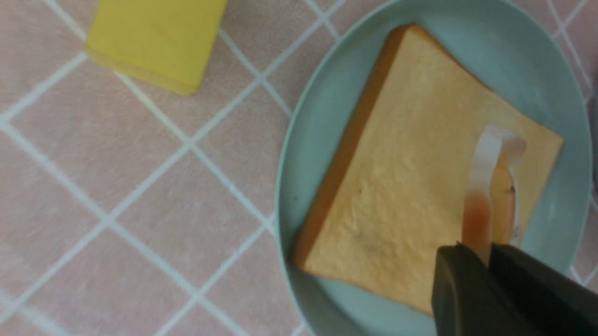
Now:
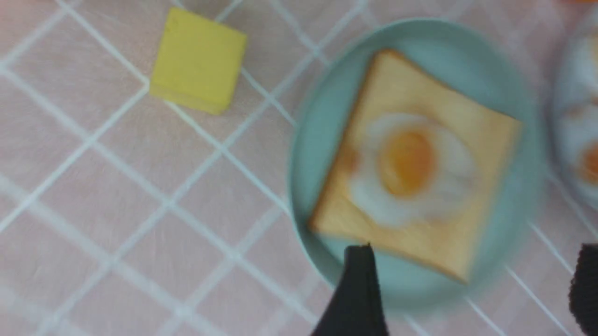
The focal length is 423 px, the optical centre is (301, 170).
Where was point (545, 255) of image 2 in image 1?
hidden
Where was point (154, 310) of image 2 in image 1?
out of view
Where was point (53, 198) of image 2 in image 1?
out of view
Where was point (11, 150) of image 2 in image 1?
out of view
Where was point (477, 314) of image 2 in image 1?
out of view
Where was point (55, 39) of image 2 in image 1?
out of view
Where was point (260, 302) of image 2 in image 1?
out of view
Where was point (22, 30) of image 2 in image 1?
out of view
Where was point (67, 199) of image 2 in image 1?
out of view
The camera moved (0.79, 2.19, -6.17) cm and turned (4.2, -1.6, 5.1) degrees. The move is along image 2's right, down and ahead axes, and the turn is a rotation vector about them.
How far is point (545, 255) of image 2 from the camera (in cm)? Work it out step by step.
In image 1: hidden, so can't triangulate
Estimated depth: about 34.6 cm
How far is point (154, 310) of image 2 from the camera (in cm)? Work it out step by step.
In image 1: out of view, so can't triangulate
Estimated depth: about 25.3 cm
